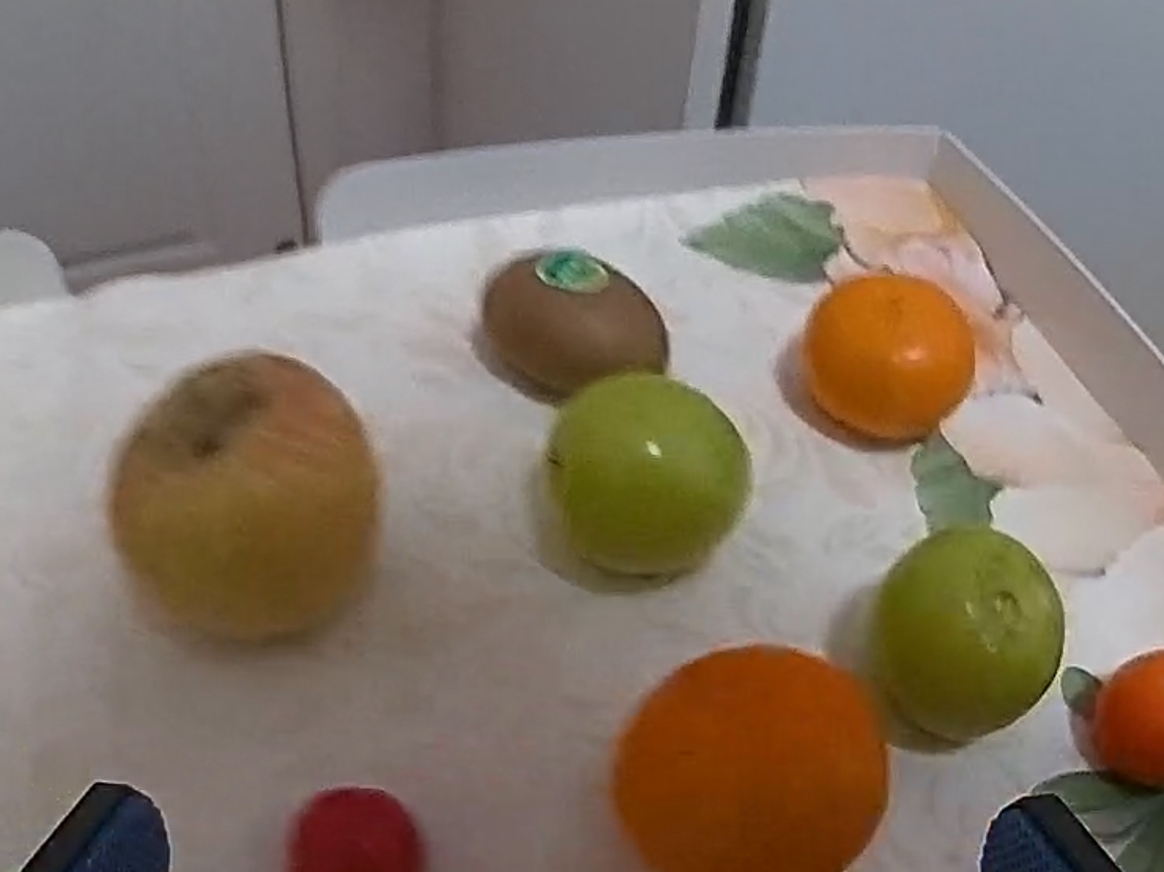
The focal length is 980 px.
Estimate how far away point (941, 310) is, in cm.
29.5
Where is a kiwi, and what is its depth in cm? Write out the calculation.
Pixel: (575, 323)
Edge pixels: (481, 347), (648, 299)
Apparent size = sqrt((648 - 481)^2 + (347 - 299)^2) = 174 px
Physical size: about 5.7 cm
Distance = focal length * physical size / apparent size = 980 * 5.7 / 174 = 32.1 cm
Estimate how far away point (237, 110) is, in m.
1.113
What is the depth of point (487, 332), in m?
0.338
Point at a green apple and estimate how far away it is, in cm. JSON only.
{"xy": [969, 633], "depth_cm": 22.1}
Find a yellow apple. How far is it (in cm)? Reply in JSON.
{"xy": [244, 499], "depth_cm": 21.5}
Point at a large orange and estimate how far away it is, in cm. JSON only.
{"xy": [753, 778], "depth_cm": 19.2}
